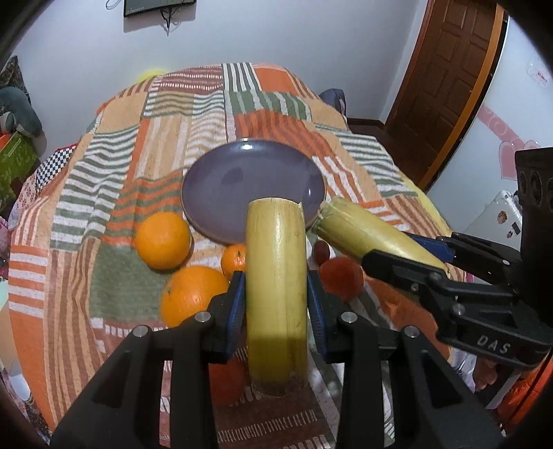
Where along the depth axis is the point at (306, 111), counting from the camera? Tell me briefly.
From the lens, the point at (306, 111) is about 19.2 inches away.
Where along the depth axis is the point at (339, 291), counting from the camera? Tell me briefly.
From the lens, the point at (339, 291) is about 7.2 inches away.
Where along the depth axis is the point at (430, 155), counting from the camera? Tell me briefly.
From the lens, the point at (430, 155) is about 59.8 inches away.
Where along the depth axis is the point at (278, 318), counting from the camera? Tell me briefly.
From the lens, the point at (278, 318) is about 3.8 inches away.
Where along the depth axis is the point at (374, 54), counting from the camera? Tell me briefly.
From the lens, the point at (374, 54) is about 49.3 inches away.
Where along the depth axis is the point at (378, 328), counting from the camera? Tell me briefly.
From the lens, the point at (378, 328) is about 2.8 inches away.
